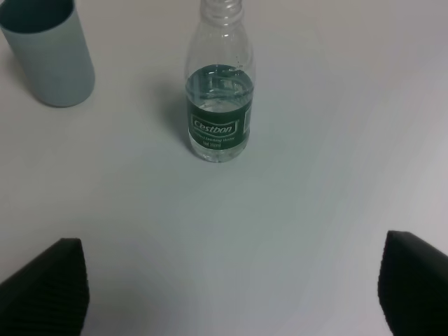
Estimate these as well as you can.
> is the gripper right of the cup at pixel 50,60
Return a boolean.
true
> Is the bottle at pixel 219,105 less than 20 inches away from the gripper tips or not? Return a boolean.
true
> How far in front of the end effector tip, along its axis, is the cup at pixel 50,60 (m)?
0.311
